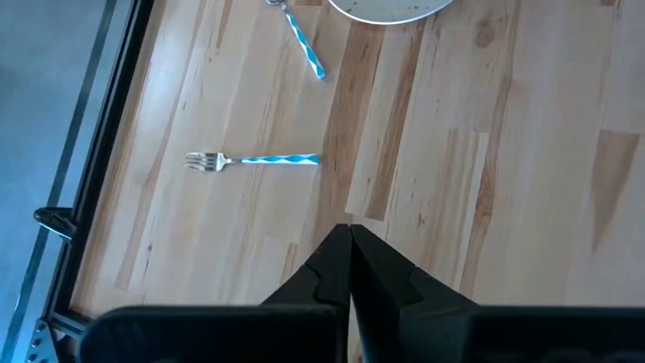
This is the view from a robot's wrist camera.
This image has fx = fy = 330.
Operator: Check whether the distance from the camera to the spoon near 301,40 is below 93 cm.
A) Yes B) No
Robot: A
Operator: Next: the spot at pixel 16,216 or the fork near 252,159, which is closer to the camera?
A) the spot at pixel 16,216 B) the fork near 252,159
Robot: B
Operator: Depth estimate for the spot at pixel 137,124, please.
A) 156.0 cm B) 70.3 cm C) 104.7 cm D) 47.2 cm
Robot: D
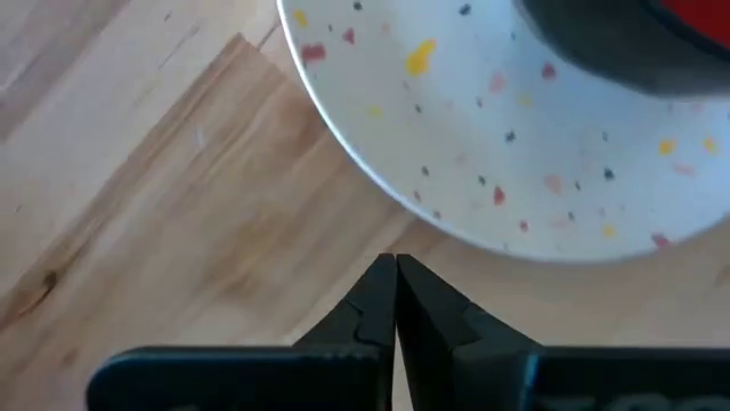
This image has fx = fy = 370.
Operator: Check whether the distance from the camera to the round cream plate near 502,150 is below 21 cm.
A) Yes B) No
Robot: A
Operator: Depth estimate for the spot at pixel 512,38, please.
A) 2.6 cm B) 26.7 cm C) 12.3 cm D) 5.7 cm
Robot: C
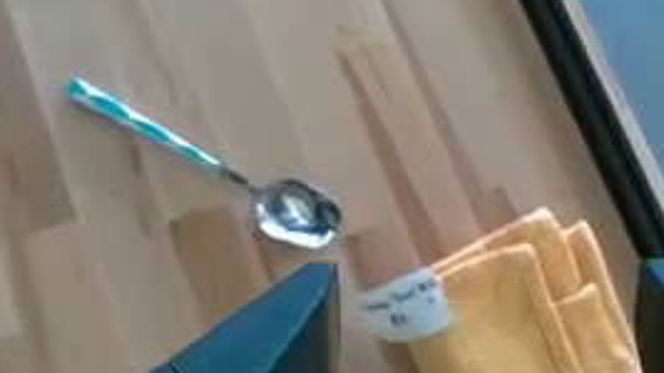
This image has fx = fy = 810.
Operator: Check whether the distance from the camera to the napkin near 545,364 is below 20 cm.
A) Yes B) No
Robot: B
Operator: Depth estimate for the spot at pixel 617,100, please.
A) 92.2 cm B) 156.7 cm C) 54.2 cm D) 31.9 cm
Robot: C
